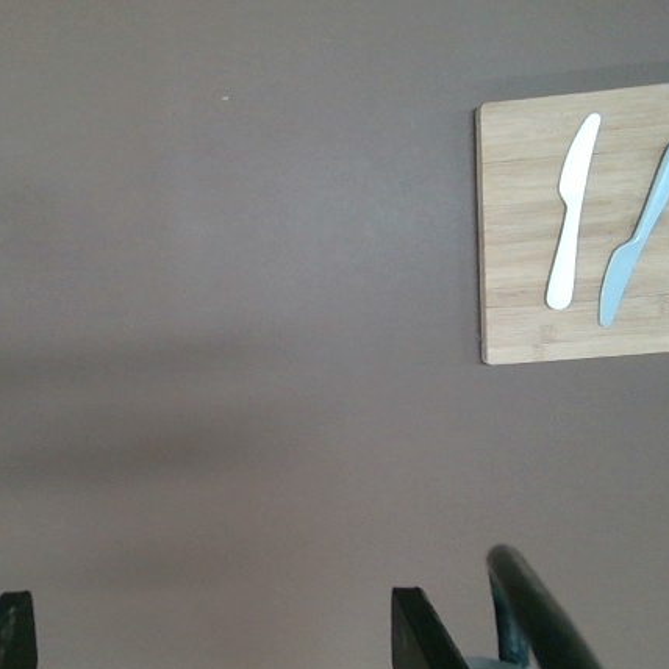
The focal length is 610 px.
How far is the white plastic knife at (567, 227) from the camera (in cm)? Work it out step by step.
True size ≈ 17.0 cm
Edge pixels: (554, 309), (585, 119)
Apparent size = √((585 − 554)² + (309 − 119)²) = 193 px
Distance = focal length × true size ÷ apparent size = 610 × 17.0 ÷ 193 = 53.7 cm
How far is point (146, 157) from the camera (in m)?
0.575
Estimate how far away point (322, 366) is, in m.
0.600
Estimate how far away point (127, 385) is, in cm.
61.4
